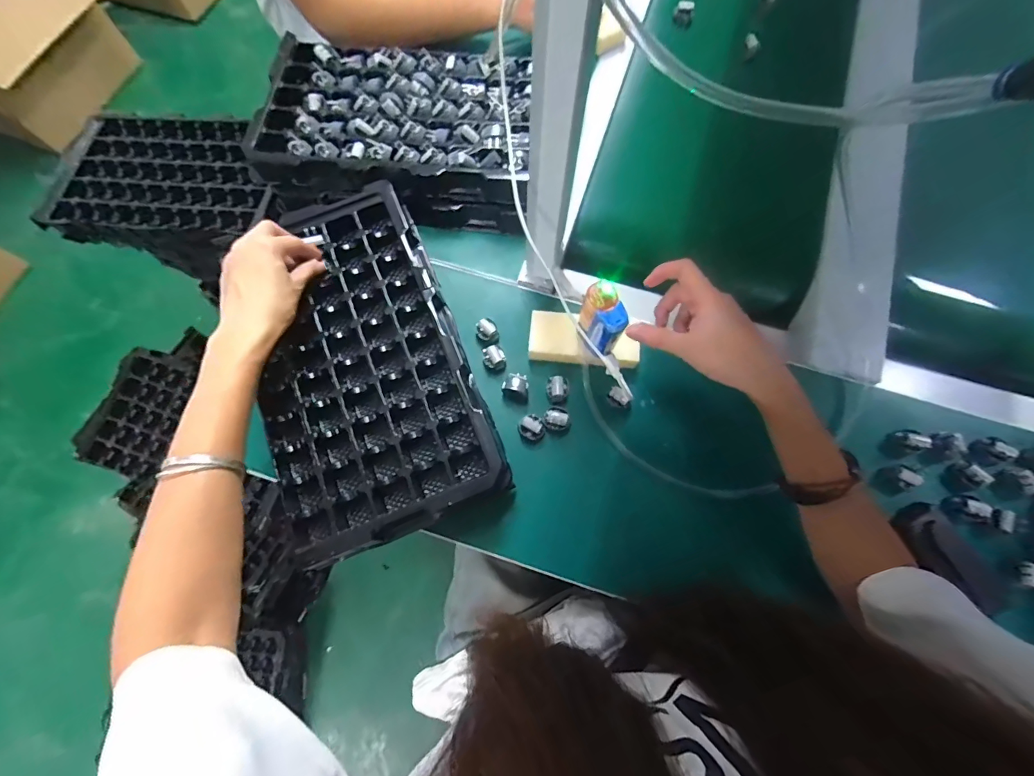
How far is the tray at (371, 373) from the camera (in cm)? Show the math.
Opposite edges: (293, 211), (411, 532)
Real span: about 35.3 cm
Apparent span = sqrt((411 - 293)^2 + (532 - 211)^2) = 342 px
Focal length: about 440 px
Distance = focal length * real span / apparent span = 440 * 35.3 / 342 = 45.4 cm
